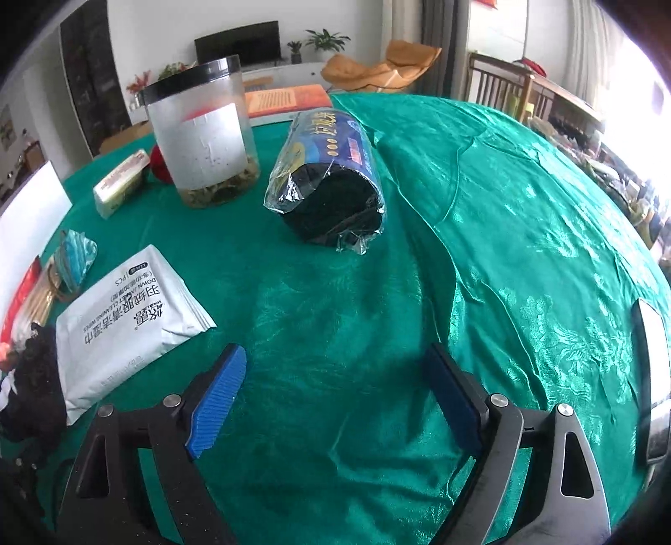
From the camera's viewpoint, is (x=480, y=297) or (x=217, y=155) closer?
(x=480, y=297)

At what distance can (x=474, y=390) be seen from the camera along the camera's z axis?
0.241 feet

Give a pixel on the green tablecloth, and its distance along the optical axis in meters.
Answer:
(524, 251), 0.158 meters

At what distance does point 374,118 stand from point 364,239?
277mm

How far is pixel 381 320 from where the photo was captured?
0.129 m

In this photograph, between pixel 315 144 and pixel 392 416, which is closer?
pixel 392 416

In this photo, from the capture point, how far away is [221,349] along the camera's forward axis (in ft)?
0.398

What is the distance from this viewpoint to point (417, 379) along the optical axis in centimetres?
10.9

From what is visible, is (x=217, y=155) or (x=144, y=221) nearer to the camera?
(x=217, y=155)

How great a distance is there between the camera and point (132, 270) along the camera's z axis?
0.132m

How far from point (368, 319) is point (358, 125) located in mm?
145

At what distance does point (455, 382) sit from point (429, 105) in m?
0.508

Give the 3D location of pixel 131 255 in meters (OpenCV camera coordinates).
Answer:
(-0.167, -0.019, 0.167)

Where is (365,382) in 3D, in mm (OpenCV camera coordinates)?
(15, 47, 110)

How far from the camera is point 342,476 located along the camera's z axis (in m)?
0.083

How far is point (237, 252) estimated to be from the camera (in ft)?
0.533

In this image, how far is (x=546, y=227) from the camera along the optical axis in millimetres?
175
